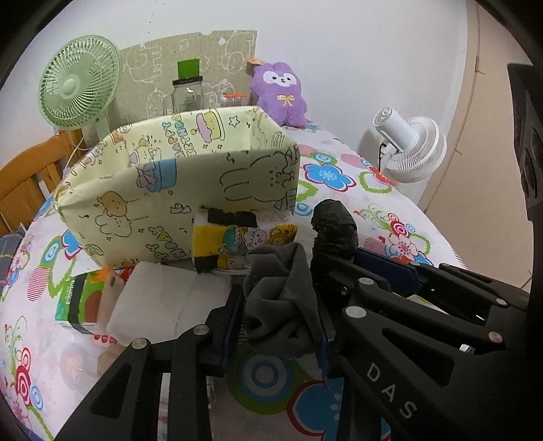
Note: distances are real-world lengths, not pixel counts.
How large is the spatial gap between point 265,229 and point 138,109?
0.606m

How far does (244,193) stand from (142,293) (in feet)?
0.338

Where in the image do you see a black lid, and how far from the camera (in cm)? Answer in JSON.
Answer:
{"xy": [188, 81], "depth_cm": 33.1}

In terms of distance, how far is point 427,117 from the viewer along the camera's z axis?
0.512 m

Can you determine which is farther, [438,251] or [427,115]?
[427,115]

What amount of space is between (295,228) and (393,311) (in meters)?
0.096

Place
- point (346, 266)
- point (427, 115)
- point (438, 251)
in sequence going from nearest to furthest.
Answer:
point (346, 266) → point (438, 251) → point (427, 115)

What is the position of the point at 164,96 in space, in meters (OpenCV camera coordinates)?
(-0.312, -0.401, 0.435)

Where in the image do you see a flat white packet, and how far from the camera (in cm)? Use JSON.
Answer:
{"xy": [163, 299], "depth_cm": 12.4}

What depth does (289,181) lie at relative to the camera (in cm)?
14.5

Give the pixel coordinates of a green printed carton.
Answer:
(81, 301)

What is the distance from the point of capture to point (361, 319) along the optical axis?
0.059m

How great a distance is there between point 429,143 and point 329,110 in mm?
364

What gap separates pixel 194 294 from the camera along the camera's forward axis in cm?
13.3

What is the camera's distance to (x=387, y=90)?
582 millimetres

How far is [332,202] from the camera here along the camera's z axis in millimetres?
137

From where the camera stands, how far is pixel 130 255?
0.152 meters

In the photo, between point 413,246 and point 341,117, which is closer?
point 413,246

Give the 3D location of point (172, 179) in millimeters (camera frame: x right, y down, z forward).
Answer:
(-63, -36, 117)

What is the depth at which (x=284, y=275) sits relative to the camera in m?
0.093
